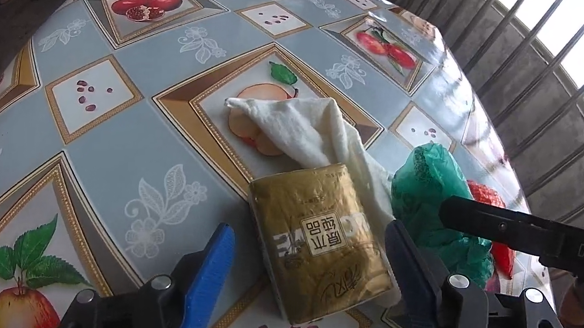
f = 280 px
From this view, does the gold tissue pack appear narrower than 3 cm?
A) Yes B) No
-> B
For moving the gold tissue pack to the white crumpled tissue, state the direction in the image: up or down.
A) down B) up
-> B
